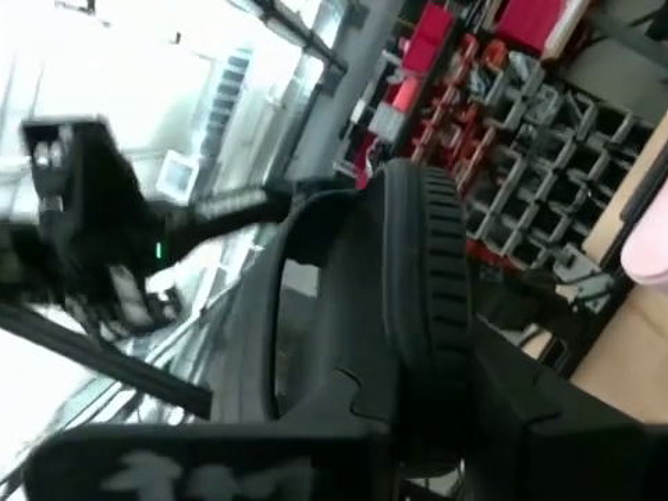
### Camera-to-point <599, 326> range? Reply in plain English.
Somewhere near 1.9 ft.

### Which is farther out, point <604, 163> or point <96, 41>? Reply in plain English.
I think point <96, 41>.

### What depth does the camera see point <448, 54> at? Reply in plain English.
About 6.3 ft from the camera.

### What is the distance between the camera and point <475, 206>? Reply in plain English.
6.9 ft from the camera.

